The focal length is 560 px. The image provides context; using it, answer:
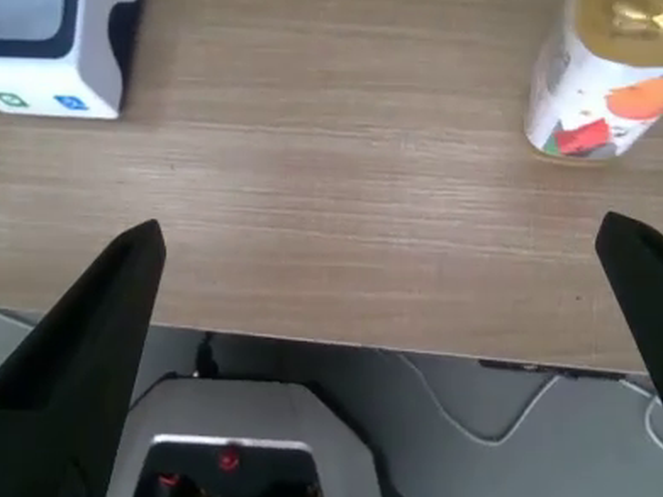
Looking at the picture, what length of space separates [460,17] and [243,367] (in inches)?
31.45

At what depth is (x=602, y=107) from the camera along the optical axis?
27.1 centimetres

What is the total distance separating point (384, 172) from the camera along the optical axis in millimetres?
354

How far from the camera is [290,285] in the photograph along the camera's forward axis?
1.128 feet

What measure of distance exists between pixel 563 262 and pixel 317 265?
14.9 cm

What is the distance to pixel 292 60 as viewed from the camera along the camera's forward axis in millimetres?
381

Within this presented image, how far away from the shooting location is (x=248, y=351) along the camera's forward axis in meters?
1.032

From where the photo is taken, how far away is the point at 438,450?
3.126ft

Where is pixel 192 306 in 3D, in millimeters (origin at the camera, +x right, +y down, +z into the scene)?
(-88, 36, 348)

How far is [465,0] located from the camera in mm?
378

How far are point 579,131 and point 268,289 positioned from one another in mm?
200

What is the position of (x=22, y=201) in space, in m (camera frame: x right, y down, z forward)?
(-0.212, -0.032, 0.378)

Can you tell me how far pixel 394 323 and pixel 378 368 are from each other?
690mm

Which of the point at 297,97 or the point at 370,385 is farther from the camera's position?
the point at 370,385

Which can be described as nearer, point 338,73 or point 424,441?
point 338,73

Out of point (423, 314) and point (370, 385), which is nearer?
point (423, 314)

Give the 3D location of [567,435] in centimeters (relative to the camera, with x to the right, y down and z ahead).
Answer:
(40.4, 32.0, 93.2)

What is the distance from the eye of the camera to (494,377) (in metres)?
0.979

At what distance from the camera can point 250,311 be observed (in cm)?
34.3

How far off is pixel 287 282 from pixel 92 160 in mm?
163

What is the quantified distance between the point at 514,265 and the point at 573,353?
0.062 metres
